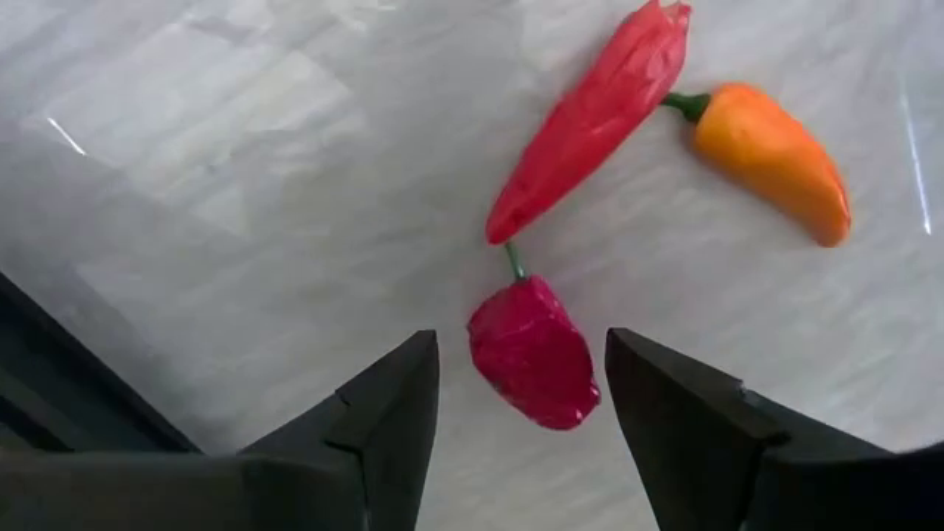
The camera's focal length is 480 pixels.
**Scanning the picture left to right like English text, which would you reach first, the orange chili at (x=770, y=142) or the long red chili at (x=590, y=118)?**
The long red chili

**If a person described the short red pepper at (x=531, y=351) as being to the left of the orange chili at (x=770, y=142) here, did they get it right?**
Yes

